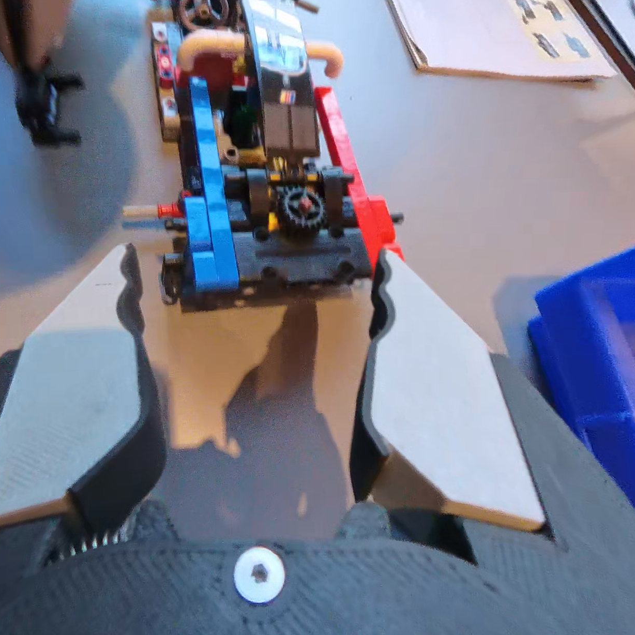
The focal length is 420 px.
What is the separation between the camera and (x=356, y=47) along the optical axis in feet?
0.95

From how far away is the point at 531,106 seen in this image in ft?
1.10

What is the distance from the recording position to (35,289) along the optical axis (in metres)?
0.16

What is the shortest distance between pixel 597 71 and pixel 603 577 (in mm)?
436

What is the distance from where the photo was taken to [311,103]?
167 mm

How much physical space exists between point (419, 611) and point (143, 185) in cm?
20.4

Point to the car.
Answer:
[260,136]

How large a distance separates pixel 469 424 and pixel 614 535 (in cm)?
2.2

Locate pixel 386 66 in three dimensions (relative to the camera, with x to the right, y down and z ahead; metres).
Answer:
(0.045, -0.180, 0.294)

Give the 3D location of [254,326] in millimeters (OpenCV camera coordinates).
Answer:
(-33, 3, 197)

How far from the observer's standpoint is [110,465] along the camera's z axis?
64mm

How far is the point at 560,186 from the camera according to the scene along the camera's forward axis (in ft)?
1.04

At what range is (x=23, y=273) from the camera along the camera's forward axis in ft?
0.53

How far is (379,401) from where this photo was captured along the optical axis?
0.08 meters
